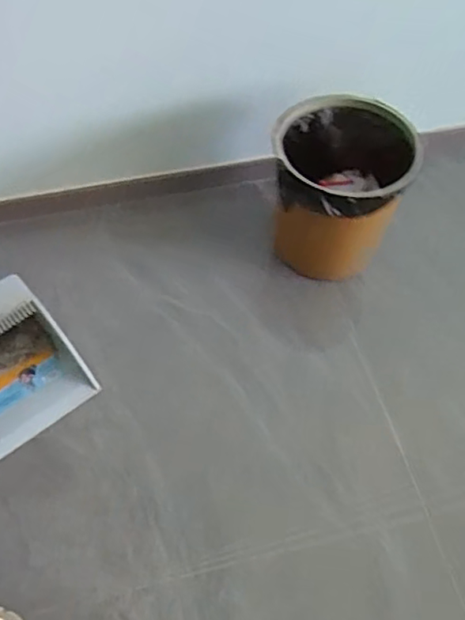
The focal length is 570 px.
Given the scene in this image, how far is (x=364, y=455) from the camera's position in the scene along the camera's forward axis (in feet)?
3.215

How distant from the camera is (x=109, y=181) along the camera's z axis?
1223 mm

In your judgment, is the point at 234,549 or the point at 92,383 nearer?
the point at 234,549

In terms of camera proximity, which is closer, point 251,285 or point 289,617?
point 289,617

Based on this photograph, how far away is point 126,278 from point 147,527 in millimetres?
497

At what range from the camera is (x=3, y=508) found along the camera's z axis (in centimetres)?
93.8

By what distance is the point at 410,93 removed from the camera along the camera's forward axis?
4.329 feet

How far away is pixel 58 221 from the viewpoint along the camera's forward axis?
1.232 meters

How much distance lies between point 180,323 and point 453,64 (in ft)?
2.636

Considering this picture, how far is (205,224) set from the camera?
1.260m

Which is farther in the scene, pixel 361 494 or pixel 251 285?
pixel 251 285

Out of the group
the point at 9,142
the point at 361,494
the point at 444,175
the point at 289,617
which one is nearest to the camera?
the point at 289,617

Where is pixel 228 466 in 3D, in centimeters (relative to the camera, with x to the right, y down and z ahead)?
(-0.6, 27.2, 98.1)

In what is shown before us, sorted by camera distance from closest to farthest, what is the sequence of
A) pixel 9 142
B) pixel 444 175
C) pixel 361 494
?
pixel 361 494 → pixel 9 142 → pixel 444 175

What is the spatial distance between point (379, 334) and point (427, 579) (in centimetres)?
42.7

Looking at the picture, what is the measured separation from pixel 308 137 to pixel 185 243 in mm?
360

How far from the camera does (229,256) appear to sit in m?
1.233

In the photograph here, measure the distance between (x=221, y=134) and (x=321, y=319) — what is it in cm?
44.6

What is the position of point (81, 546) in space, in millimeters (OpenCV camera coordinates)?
(-243, 382, 914)

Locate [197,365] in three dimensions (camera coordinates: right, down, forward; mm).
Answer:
(-66, 105, 1068)

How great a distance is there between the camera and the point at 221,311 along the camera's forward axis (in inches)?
45.17

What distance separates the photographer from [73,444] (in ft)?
3.287

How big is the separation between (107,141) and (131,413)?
0.529 m
